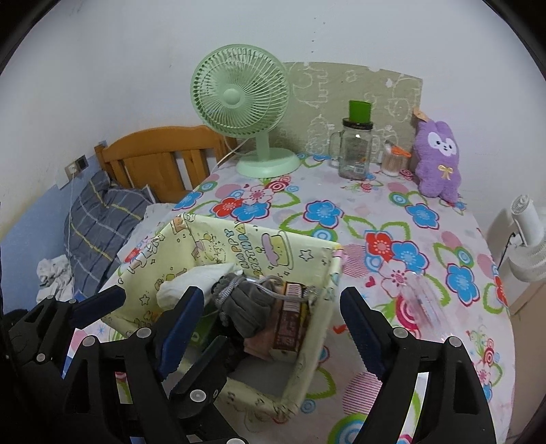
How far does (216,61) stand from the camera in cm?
30.0

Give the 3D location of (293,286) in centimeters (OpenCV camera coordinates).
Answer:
(2.2, 5.1, 20.3)

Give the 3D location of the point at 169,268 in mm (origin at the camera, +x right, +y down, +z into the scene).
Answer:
(-125, 42, 234)

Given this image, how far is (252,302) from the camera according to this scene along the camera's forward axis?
6.97 inches

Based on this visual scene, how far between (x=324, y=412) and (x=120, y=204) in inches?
40.37

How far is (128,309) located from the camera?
17.6 cm

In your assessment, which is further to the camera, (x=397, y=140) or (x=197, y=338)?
(x=397, y=140)

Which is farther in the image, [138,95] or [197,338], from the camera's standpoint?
[138,95]

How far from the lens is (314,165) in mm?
542

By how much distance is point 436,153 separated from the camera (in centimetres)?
36.3

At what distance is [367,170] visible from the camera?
449 millimetres

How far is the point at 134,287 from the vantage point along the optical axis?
0.18m

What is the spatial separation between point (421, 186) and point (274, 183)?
0.37 meters

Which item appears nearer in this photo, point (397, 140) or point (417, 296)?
point (417, 296)

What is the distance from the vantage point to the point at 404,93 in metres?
0.38

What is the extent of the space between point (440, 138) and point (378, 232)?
340 millimetres

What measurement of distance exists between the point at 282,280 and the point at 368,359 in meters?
0.15

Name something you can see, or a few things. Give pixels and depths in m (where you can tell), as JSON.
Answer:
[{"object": "yellow cartoon-print box", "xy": [239, 239], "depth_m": 0.228}, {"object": "clear bottle", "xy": [420, 301]}, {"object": "purple plush", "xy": [439, 161], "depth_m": 0.361}, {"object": "brown packet", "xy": [290, 318], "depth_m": 0.177}, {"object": "white folded cloth", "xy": [195, 280], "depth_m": 0.201}, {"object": "swab pot", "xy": [392, 162], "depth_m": 0.459}]
